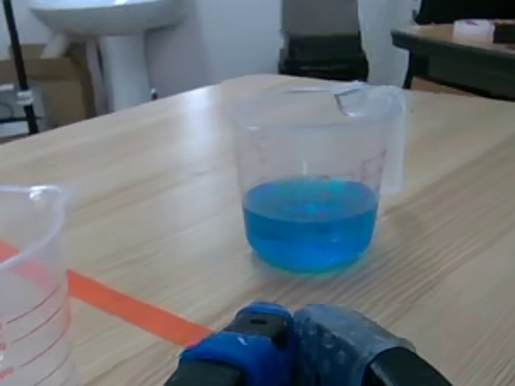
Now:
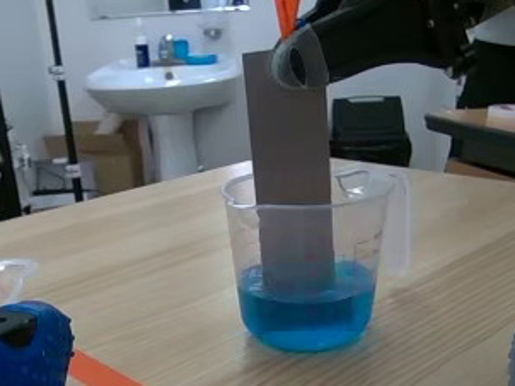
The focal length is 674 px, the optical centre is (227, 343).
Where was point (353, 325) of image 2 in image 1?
[357, 243]
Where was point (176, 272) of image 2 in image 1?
[169, 197]
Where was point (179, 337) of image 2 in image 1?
[186, 261]
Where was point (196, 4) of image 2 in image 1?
out of view
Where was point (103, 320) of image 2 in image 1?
[105, 247]
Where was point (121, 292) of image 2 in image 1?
[118, 219]
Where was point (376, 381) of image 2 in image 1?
[383, 295]
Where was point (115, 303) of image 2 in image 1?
[113, 230]
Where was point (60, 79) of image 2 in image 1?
out of view
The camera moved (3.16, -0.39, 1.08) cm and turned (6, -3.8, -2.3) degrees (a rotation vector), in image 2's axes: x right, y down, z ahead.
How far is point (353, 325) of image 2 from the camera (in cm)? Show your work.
Match in image 1: (357, 243)
Lens distortion: small
Without the rotation = (357, 243) rotated by (-6, 3.8, 2.3) degrees = (405, 320)
Shift in x = 405 − 353 = 52 px
Pixels from centre = 405 − 227 = 178 px
Depth = (focal length × move right − pixels from centre × move ahead) ÷ shift = (674 × 3.16 − 178 × 1.08) ÷ 52 = (2129.84 − 192.24) ÷ 52 = 1937.6 ÷ 52 = 37.3 cm
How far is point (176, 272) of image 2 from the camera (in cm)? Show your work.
Match in image 1: (169, 197)
Lens distortion: small
Without the rotation = (169, 197) rotated by (-6, 3.8, 2.3) degrees = (219, 269)
Shift in x = 219 − 176 = 43 px
Pixels from centre = 219 − 227 = -8 px
Depth = (focal length × move right − pixels from centre × move ahead) ÷ shift = (674 × 3.16 − (-8) × 1.08) ÷ 43 = (2129.84 − (-8.64)) ÷ 43 = 2138.48 ÷ 43 = 49.7 cm
